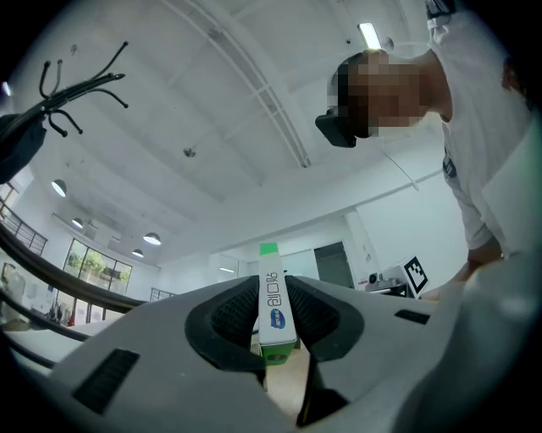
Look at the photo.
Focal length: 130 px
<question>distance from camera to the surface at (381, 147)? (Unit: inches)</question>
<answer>51.4 in.</answer>
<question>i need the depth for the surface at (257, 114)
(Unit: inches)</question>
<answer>50.4 in.</answer>
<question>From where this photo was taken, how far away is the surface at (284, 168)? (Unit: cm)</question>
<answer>198.1 cm.</answer>
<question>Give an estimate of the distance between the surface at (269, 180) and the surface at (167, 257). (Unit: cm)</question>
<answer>352.4 cm.</answer>
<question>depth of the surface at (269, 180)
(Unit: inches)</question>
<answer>82.8 in.</answer>
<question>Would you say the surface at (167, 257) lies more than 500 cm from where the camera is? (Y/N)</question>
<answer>N.</answer>
